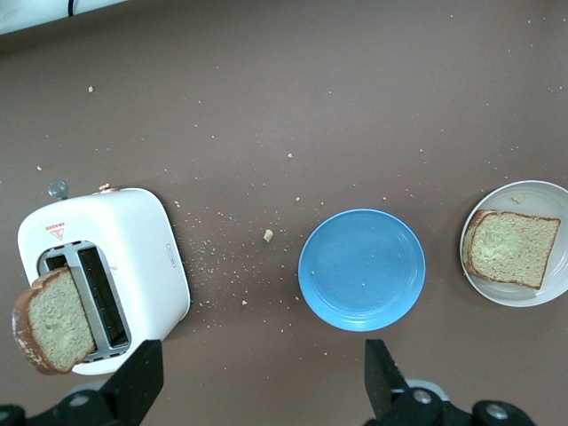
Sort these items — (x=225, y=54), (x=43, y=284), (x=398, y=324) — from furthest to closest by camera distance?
(x=398, y=324) → (x=225, y=54) → (x=43, y=284)

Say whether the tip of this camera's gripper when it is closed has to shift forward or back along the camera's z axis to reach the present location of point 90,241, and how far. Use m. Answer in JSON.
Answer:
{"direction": "forward", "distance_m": 0.238}

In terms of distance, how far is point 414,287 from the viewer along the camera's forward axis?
1.775 feet

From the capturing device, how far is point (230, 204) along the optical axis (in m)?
0.552

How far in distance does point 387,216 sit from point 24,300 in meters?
0.465

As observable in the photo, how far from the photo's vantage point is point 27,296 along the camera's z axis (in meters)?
0.353

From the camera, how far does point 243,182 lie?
0.547 meters

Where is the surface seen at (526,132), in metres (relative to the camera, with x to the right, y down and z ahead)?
(0.366, -0.129, 0.520)

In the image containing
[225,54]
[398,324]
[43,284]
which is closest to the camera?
[43,284]

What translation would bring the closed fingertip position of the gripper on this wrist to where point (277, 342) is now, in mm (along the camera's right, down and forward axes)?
(-6, 150, 417)

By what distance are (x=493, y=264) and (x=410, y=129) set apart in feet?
0.788

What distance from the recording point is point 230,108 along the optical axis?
532mm

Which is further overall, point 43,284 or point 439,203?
point 439,203

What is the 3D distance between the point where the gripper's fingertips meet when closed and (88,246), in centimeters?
33.2

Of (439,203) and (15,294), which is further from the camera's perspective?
(15,294)

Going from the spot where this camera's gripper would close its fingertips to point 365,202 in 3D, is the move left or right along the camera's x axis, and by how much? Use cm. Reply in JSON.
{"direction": "right", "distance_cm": 13.4}

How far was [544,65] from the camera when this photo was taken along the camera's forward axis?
0.508 m

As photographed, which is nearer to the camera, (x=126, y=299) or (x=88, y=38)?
(x=126, y=299)

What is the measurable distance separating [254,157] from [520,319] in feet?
1.665

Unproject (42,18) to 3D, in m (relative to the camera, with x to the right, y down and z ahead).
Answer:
(-0.373, -0.303, 0.521)

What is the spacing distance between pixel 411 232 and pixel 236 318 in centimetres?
31.6

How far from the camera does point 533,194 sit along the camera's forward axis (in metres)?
0.525

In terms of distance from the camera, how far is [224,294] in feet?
1.879

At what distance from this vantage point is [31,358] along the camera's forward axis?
347 mm

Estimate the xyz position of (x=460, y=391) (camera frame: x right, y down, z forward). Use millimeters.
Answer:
(295, 298, 580)

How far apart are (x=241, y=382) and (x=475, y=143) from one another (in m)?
0.548

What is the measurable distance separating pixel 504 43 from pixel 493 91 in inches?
2.74
